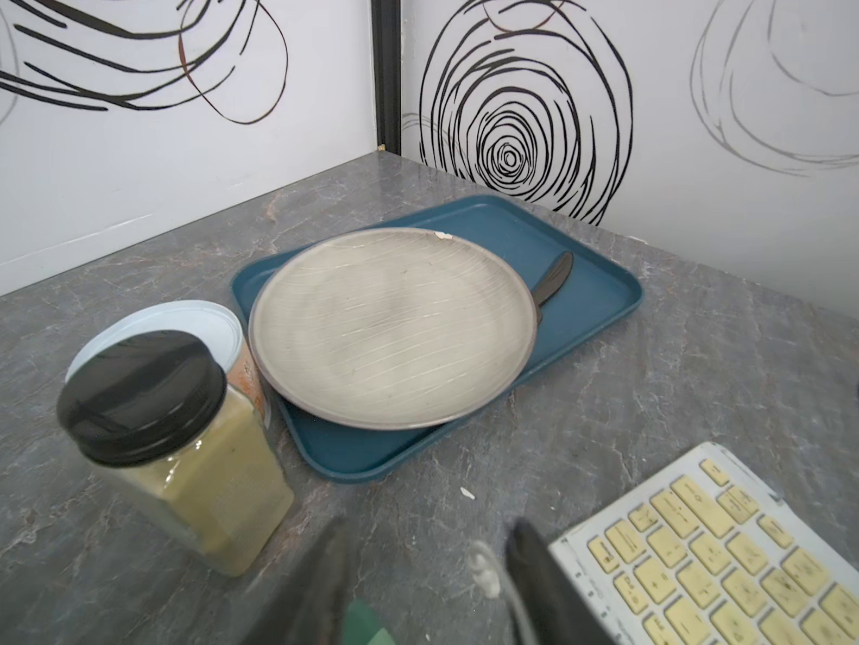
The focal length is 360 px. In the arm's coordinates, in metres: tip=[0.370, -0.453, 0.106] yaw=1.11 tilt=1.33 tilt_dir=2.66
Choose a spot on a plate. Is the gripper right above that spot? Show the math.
Plate: pixel (392, 322)
Where the gripper would land: (417, 627)
Offset right in the image ≈ -0.023 m
Offset up in the image ≈ 0.170 m
Image right, in the arm's axes = (cos(yaw), sin(yaw)) = (cos(1.11), sin(1.11)) = (0.445, 0.896)
Image up, in the arm's axes = (-sin(yaw), cos(yaw)) = (-0.896, 0.445)
Move = offset right × image right + offset up × image up = -0.023 × (0.445, 0.896) + 0.170 × (-0.896, 0.445) = (-0.163, 0.055) m
New position = tip + move = (0.370, -0.453) + (-0.163, 0.055) = (0.207, -0.398) m
Length of the move = √((-0.163)² + 0.055²) = 0.172 m
Lined up (within 0.02 m)? 0.172 ≥ 0.02, so no
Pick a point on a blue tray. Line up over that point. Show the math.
Blue tray: pixel (348, 453)
Where the gripper would land: (417, 627)
Offset right in the image ≈ -0.040 m
Offset up in the image ≈ 0.072 m
Image right, in the arm's axes = (cos(yaw), sin(yaw)) = (cos(1.11), sin(1.11)) = (0.445, 0.896)
Image up, in the arm's axes = (-sin(yaw), cos(yaw)) = (-0.896, 0.445)
Move = offset right × image right + offset up × image up = -0.040 × (0.445, 0.896) + 0.072 × (-0.896, 0.445) = (-0.082, -0.004) m
New position = tip + move = (0.370, -0.453) + (-0.082, -0.004) = (0.288, -0.457) m
Length of the move = √((-0.082)² + (-0.004)²) = 0.082 m
Lined up before moving (within 0.02 m)? 0.082 ≥ 0.02, so no
